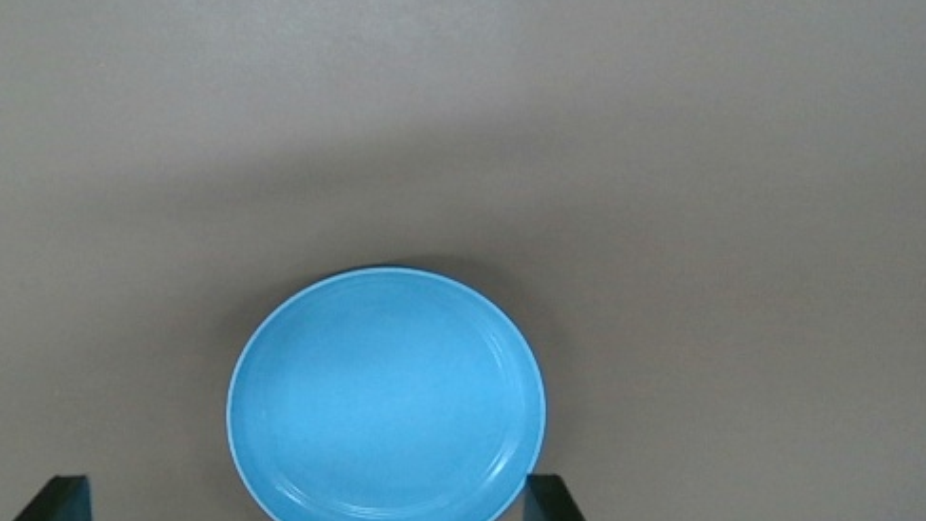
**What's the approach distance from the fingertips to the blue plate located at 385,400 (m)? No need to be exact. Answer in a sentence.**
Along the tool axis, the blue plate located at 385,400 sits beyond the tool tip by 0.31 m.

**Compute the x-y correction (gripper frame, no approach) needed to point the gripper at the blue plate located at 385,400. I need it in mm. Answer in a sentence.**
To line the gripper up with the blue plate located at 385,400 in its own frame, it should move 29 mm to the right and 86 mm down.

